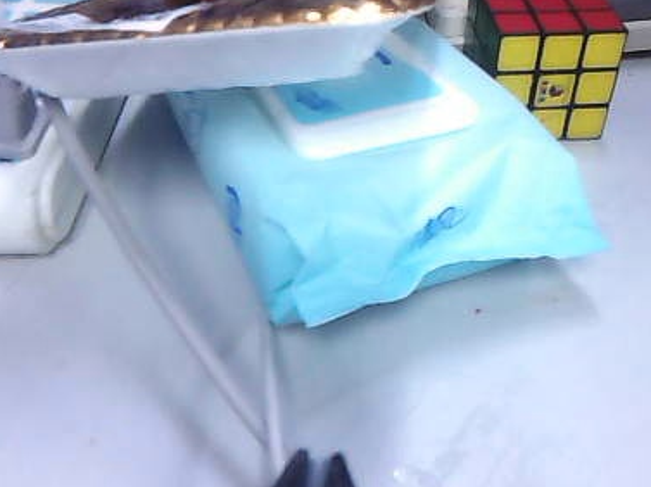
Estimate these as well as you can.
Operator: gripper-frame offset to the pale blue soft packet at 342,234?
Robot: left: 8mm; down: 59mm; forward: 129mm
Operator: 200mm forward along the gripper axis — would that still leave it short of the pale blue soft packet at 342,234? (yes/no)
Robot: no
